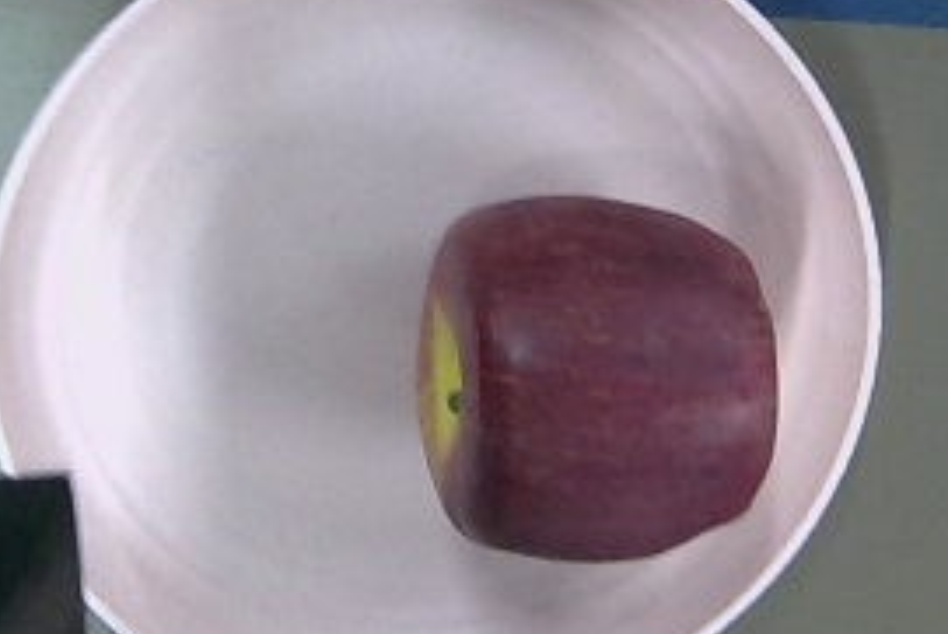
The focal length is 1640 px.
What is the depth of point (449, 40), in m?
0.367
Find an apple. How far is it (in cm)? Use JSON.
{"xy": [596, 327], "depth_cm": 31.1}
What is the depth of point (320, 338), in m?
0.379
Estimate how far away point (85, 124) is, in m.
0.350
